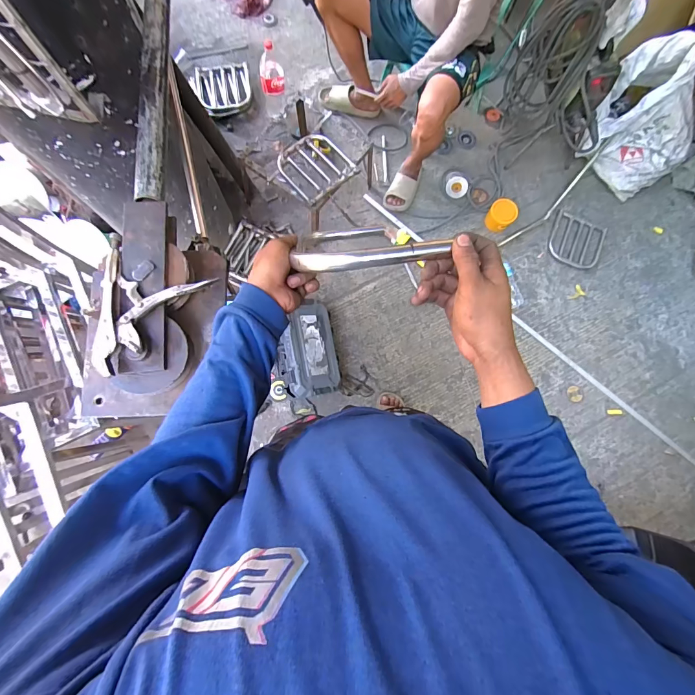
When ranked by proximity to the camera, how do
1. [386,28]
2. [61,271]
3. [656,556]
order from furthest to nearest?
1. [386,28]
2. [656,556]
3. [61,271]

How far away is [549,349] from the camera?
159.0 cm

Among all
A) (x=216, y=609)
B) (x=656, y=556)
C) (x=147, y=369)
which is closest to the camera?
(x=216, y=609)

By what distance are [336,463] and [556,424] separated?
22.8cm

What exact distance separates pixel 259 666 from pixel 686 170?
253.9 centimetres

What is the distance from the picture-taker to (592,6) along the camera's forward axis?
1.205 meters

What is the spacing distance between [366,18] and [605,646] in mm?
1836

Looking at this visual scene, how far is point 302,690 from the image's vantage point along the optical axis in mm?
147

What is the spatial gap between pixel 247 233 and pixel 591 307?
155.0 cm

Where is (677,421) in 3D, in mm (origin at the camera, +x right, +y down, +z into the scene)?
(1420, 319, 1555)

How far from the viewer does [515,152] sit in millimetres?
1742

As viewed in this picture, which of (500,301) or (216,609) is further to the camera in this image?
(500,301)

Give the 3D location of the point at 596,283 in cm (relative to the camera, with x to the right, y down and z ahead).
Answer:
(113.9, -29.2, 165.3)

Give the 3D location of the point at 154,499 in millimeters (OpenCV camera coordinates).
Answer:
(-170, 134, 319)

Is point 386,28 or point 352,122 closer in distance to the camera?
point 386,28

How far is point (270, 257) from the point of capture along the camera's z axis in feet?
1.425

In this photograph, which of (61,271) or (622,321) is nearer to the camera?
(61,271)

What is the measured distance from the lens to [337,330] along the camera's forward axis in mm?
1562

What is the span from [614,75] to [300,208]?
1.288 metres

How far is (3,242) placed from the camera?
97.2 centimetres

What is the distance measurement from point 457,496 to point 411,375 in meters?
1.295

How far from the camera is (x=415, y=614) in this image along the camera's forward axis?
0.577 ft

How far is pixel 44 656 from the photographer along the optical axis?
18.8cm
